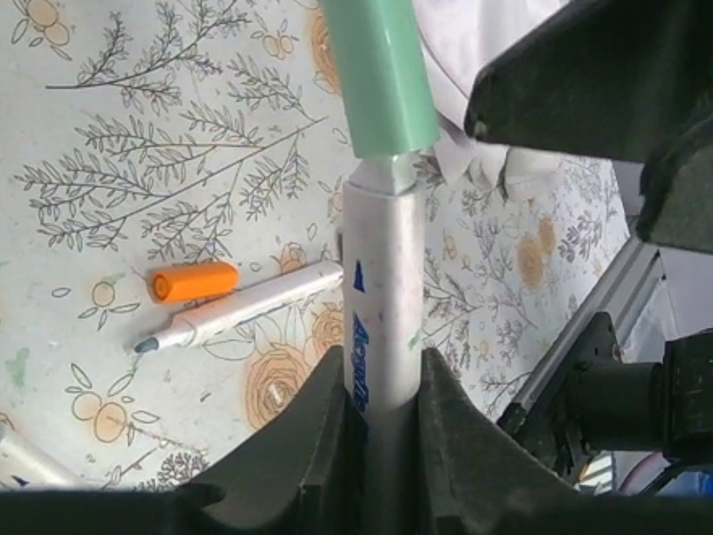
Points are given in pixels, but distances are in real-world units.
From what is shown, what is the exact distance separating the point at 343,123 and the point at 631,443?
0.300 m

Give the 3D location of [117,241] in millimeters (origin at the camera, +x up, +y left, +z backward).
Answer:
(9, 81, -241)

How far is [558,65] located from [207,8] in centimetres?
19.9

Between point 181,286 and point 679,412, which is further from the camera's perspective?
point 679,412

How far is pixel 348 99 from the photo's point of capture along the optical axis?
0.095m

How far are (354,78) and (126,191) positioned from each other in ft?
0.569

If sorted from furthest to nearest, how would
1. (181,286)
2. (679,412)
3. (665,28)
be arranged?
(679,412) → (181,286) → (665,28)

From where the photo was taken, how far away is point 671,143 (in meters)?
0.086

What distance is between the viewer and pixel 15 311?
212mm

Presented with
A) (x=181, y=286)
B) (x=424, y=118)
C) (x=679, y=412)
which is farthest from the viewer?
(x=679, y=412)

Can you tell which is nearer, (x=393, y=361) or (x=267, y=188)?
(x=393, y=361)

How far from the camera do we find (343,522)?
0.101 meters

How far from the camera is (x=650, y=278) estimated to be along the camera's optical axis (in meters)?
0.716

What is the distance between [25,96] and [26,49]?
0.052 ft

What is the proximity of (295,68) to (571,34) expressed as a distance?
0.708 ft

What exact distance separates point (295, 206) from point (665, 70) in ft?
0.651

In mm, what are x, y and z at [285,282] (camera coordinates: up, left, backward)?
(-6, 29, -291)

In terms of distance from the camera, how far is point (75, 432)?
0.222 meters

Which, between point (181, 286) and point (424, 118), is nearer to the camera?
point (424, 118)

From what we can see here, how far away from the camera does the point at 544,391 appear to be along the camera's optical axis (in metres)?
0.477

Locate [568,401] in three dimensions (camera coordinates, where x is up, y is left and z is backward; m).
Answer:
(-0.095, -0.150, -0.484)

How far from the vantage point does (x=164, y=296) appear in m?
0.246

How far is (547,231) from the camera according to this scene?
524 millimetres
